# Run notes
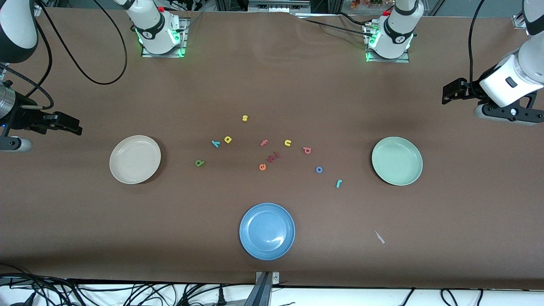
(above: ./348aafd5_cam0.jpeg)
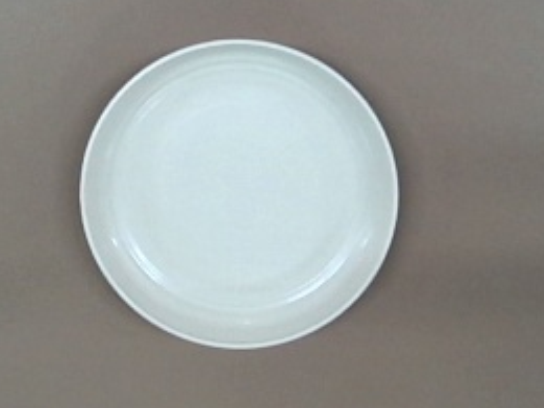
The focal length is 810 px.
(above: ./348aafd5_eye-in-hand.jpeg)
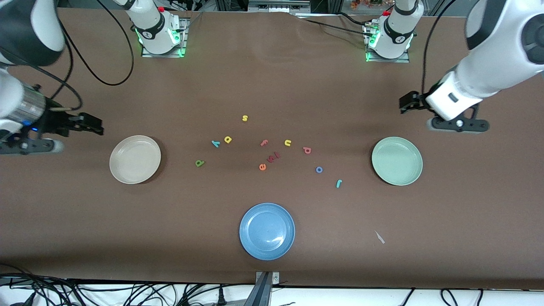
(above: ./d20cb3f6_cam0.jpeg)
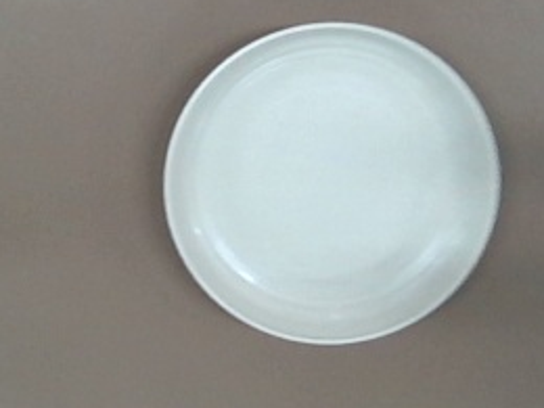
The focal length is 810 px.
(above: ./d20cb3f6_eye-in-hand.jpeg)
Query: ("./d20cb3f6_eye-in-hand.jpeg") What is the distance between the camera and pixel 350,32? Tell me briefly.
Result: From the lens, pixel 350,32 is about 18.2 inches away.
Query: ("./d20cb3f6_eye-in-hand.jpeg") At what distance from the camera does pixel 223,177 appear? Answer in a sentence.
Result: Relative to the camera, pixel 223,177 sits at a depth of 19.7 inches.
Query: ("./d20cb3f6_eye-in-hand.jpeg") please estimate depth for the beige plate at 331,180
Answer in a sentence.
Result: The camera's distance to the beige plate at 331,180 comes out to 19.8 inches.
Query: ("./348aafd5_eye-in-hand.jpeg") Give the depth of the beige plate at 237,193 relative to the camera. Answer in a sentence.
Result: From the lens, the beige plate at 237,193 is about 20.7 inches away.
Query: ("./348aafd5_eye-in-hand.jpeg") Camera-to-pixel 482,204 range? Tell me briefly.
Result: The depth at pixel 482,204 is 20.9 inches.
